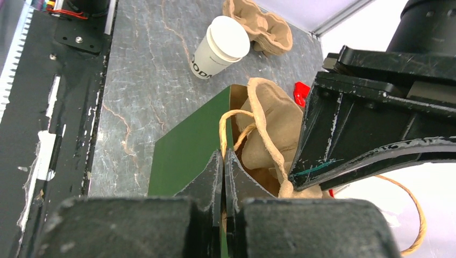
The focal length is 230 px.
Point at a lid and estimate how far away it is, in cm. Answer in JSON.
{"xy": [230, 37], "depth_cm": 44.4}
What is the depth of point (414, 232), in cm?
59.4
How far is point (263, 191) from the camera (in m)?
0.083
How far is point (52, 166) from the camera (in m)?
0.346
